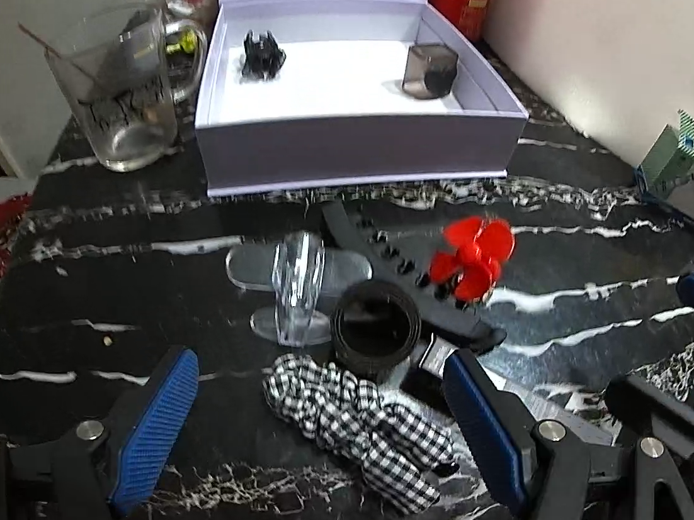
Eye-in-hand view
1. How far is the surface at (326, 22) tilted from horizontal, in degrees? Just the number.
86
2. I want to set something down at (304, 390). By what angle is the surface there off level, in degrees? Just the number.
20
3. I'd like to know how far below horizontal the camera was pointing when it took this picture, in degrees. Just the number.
57
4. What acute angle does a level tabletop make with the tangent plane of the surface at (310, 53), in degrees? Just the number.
2
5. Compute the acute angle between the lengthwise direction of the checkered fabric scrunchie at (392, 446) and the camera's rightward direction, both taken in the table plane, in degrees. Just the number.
37
